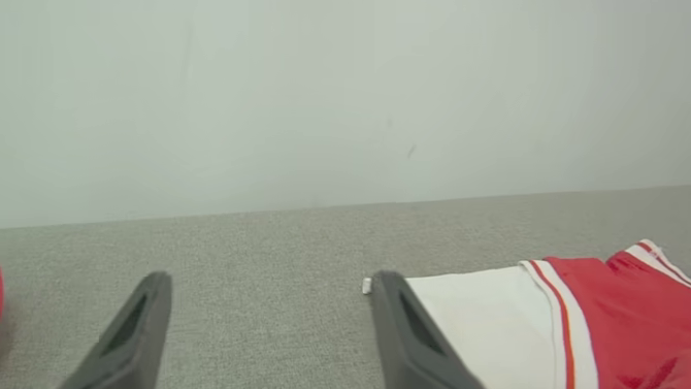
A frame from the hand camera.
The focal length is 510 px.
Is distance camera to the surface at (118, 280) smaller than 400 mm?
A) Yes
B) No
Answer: A
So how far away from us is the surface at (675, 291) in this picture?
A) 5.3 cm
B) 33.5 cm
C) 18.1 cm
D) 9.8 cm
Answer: B
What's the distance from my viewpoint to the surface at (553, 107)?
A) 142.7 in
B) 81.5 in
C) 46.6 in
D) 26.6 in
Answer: D
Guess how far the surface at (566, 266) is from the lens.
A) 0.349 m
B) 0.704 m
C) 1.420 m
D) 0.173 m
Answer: A
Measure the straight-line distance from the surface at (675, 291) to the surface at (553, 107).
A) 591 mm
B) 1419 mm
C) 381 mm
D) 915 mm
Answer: C
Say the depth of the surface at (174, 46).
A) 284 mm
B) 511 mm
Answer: B
